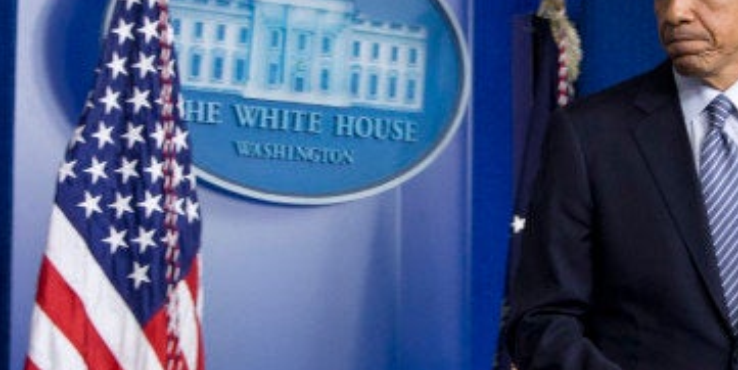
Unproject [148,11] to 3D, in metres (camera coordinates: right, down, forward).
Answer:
(-0.52, -0.41, 3.68)

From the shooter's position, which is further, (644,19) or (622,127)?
(644,19)

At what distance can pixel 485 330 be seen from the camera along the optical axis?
16.9 ft

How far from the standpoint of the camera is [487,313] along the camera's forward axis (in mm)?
5158

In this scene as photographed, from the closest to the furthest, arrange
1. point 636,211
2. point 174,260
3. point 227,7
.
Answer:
point 636,211 → point 174,260 → point 227,7

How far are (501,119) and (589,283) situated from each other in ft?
10.4

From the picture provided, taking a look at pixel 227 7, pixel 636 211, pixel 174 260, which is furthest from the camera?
pixel 227 7

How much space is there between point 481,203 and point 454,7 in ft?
2.18

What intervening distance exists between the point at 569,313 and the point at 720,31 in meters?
0.45

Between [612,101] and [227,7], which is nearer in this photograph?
[612,101]

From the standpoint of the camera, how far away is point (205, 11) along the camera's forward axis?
4.42m

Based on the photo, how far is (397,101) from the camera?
478 centimetres

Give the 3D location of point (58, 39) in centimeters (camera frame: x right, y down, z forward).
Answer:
(-85, -40, 428)

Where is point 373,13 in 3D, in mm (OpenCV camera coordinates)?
(12, -529, 4723)

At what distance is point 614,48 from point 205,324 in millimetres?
1653

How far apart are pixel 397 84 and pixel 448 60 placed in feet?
0.64

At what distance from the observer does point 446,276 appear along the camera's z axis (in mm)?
4921

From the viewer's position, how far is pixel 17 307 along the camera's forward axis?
416 cm

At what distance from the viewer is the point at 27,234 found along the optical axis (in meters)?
4.20

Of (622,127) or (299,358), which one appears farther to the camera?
(299,358)

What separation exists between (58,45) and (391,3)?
105 cm

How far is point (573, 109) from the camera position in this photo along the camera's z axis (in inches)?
85.7

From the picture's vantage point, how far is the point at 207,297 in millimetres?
4384
